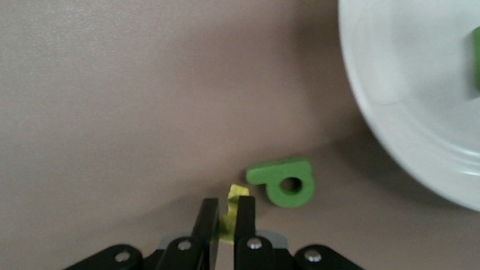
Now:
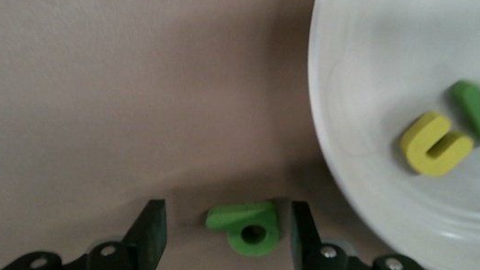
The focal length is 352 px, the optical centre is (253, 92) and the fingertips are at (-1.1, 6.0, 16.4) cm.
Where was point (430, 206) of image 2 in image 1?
[449, 150]
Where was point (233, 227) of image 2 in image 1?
[271, 180]
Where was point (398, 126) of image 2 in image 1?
[419, 82]
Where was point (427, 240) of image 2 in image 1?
[450, 177]
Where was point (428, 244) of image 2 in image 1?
[451, 180]
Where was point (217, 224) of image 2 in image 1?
[257, 178]
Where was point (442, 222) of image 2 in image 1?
[461, 163]
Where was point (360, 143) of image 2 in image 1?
[388, 96]
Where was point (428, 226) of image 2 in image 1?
[450, 167]
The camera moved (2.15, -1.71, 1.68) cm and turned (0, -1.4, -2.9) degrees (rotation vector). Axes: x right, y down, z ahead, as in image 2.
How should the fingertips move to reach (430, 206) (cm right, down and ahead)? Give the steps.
In image 1: (449, 150)
Lens distortion: small
Corrected for the turn = (449, 150) rotated by (0, 1.4, 2.9) degrees = (457, 161)
Disparity in y = 161 − 206 = -45 px
Pixels from centre = 161 − 92 = 69 px
Depth = (focal length × move down − pixels from centre × move ahead) / disparity = (352 × (-1.71) − 69 × 1.68) / (-45) = (-601.92 − 115.92) / (-45) = -717.84 / (-45) = 16.0 cm
Right of the camera ≈ 8.2 cm
Down from the camera ≈ 5.2 cm
From the fingertips = (right, down, depth) − fingertips = (8.2, 5.2, 16.0) − (-1.1, 6.0, 16.4) = (9.3, -0.8, -0.4) cm
Between the fingers? no
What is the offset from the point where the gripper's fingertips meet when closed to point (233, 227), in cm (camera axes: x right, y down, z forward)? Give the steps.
In image 1: (271, 180)
Lens distortion: small
Corrected for the turn = (271, 180) rotated by (0, 1.4, 2.9) degrees = (275, 181)
Disparity in y = 181 − 227 = -46 px
Pixels from centre = 181 − 92 = 89 px
Depth = (focal length × move down − pixels from centre × move ahead) / disparity = (352 × (-1.71) − 89 × 1.68) / (-46) = (-601.92 − 149.52) / (-46) = -751.44 / (-46) = 16.3 cm
Right of the camera = (x − centre x) × depth / focal length = (233 − 253) × 16.3 / 352 = -0.9 cm
Down from the camera = (y − centre y) × depth / focal length = (227 − 92) × 16.3 / 352 = 6.3 cm
From the fingertips = (right, down, depth) − fingertips = (-0.9, 6.3, 16.3) − (-1.1, 6.0, 16.4) = (0.2, 0.3, -0.1) cm
Between the fingers? yes
